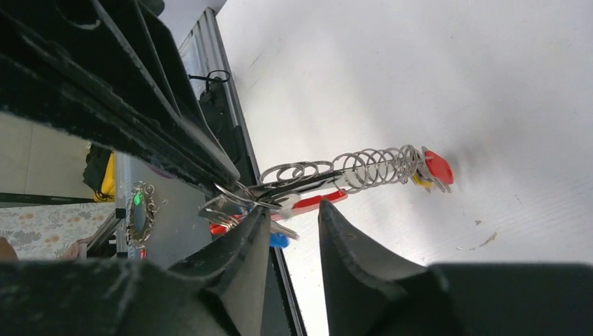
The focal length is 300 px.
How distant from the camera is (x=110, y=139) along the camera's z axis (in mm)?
100

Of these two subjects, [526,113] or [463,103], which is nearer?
[526,113]

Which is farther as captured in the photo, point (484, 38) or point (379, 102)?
point (379, 102)

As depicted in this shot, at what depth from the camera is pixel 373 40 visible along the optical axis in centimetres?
37.0

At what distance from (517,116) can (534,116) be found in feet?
0.040

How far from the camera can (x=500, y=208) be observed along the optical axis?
0.257 m

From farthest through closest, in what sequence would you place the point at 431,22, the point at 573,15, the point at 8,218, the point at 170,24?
the point at 8,218 → the point at 170,24 → the point at 431,22 → the point at 573,15

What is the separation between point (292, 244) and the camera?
409mm

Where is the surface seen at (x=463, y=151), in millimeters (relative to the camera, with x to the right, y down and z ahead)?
(158, -18, 283)

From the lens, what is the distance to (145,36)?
0.114 m

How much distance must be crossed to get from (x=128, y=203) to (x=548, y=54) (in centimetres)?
89.6

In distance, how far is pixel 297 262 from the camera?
399mm

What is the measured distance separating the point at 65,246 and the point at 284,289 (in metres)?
2.420

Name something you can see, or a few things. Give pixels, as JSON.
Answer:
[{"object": "keyring", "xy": [356, 169]}]

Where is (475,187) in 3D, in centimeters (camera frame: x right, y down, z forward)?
(16.2, 1.6, 27.2)

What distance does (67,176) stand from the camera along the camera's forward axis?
244.4 cm

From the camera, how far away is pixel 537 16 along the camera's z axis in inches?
10.24

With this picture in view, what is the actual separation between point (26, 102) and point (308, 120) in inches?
13.97
